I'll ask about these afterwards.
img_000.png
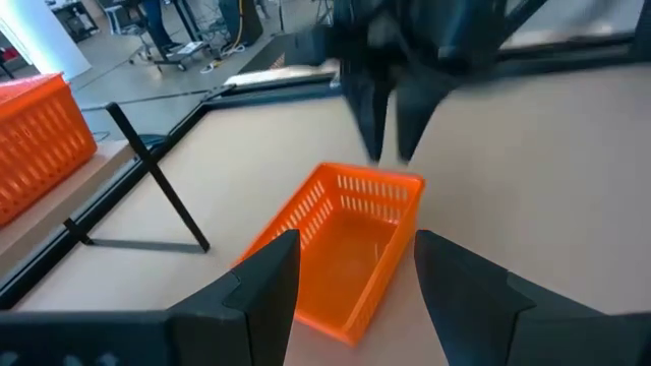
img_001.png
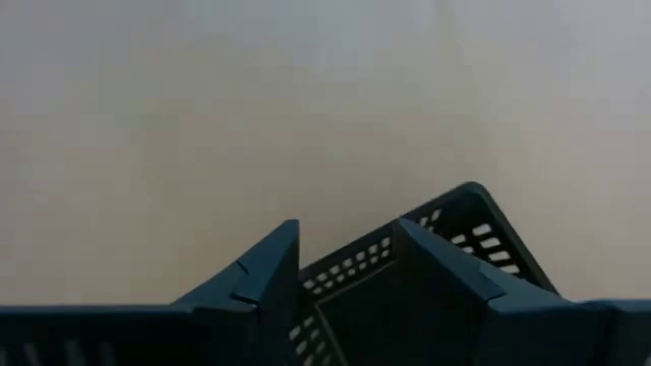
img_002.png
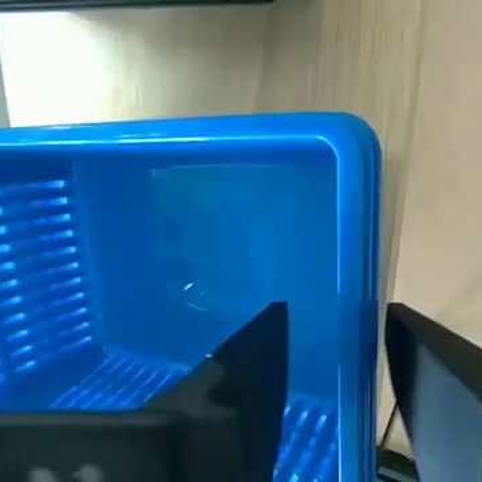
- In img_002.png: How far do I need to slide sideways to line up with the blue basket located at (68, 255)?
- Left 124 mm.
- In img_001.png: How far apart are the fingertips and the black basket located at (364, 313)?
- 103 mm.
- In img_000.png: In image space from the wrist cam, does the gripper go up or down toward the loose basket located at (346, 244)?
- Down.
